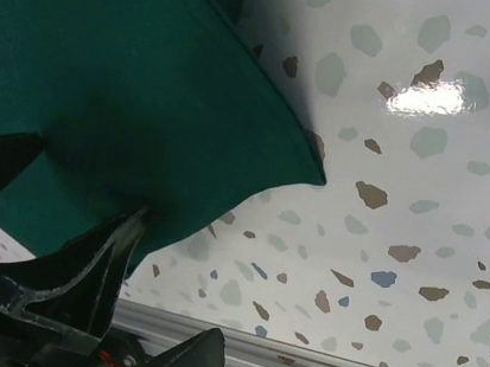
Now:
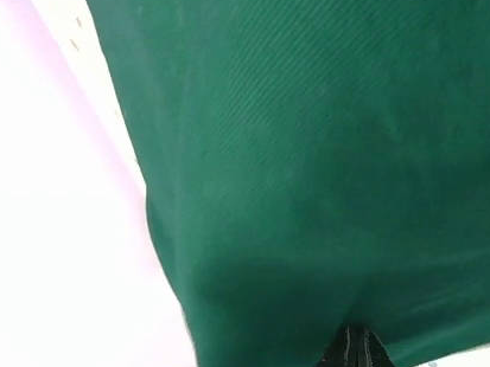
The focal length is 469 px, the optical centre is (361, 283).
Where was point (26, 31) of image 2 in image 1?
out of view
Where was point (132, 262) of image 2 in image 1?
out of view
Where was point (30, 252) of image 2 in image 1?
out of view
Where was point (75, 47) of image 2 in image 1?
out of view
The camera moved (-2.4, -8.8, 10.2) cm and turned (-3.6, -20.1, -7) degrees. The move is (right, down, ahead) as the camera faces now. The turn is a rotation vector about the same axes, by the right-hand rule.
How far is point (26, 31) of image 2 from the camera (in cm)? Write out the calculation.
Same point in image 1: out of view, so can't triangulate
Estimated depth: about 53.1 cm
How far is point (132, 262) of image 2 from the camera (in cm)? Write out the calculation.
Same point in image 1: out of view, so can't triangulate
Estimated depth: about 69.0 cm
